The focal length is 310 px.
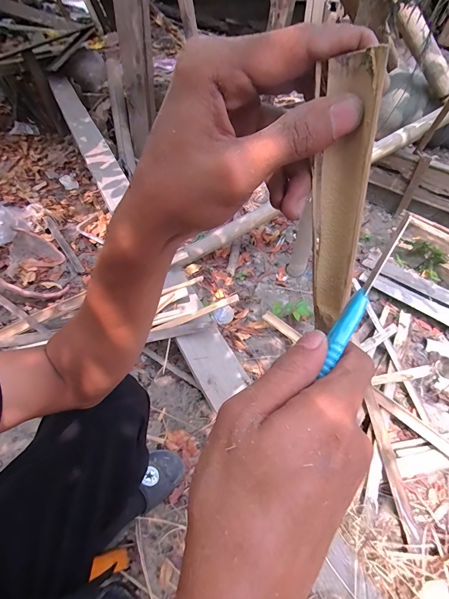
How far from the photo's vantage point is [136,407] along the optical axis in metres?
0.36

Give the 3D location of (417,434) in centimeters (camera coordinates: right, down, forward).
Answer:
(48.6, 33.8, 78.3)

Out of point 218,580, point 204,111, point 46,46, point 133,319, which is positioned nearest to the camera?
point 218,580

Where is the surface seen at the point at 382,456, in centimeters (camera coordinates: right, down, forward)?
(36.3, 35.9, 71.4)

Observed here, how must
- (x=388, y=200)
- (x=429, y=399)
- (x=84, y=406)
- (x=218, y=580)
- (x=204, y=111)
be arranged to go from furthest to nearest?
1. (x=388, y=200)
2. (x=429, y=399)
3. (x=84, y=406)
4. (x=204, y=111)
5. (x=218, y=580)

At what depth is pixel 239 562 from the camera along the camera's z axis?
0.366 ft

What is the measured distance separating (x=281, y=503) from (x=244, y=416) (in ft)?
0.11

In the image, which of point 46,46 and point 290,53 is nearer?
point 290,53

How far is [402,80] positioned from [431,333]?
39.57 inches

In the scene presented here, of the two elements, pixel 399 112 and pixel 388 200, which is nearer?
pixel 399 112

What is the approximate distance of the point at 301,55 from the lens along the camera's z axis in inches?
4.90

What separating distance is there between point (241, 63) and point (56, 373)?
0.941 ft

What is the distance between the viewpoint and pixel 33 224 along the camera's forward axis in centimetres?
145.6

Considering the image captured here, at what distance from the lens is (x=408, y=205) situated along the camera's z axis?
1.35 m

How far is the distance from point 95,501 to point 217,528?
0.33m

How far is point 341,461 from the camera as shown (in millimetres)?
126

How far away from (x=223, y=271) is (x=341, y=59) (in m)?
1.11

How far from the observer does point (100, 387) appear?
29.4 cm

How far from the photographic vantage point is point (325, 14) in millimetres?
2087

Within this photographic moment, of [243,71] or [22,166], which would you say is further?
[22,166]

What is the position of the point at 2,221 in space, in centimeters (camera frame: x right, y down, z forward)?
(-97.0, -34.3, 136.5)

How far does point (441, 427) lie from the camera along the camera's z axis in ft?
2.66
